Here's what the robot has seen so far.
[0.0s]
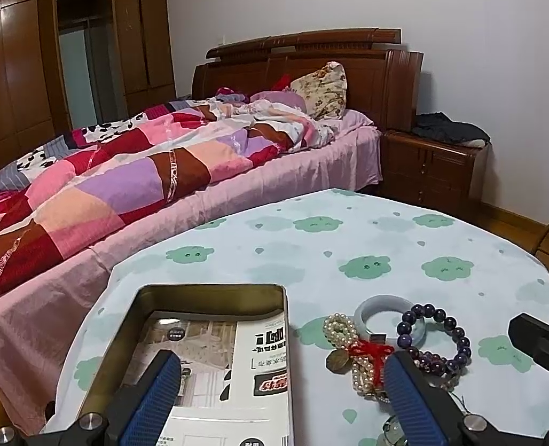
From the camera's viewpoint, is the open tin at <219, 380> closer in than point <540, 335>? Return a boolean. false
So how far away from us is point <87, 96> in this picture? approximately 3.29 meters
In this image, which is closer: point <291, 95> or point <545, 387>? point <545, 387>
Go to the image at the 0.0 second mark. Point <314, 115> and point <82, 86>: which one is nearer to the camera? point <314, 115>
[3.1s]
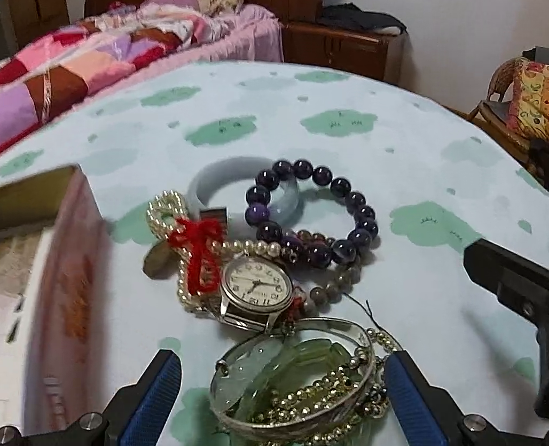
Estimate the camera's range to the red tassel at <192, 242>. approximately 0.16 meters
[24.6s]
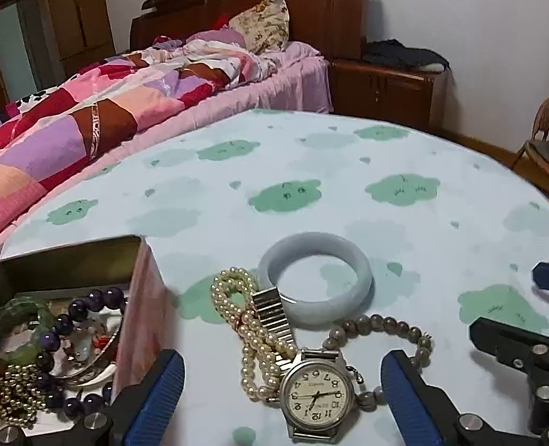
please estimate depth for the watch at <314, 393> approximately 0.13 meters
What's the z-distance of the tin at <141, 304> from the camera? approximately 0.16 meters
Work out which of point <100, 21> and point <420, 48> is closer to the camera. point <420, 48>
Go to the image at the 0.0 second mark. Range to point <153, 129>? approximately 1.29 meters
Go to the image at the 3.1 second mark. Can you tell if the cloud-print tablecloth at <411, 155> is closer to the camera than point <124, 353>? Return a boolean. false
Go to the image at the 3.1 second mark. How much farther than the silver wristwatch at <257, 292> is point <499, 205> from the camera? approximately 0.06 meters
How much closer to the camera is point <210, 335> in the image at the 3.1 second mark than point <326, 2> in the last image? 1.28 meters
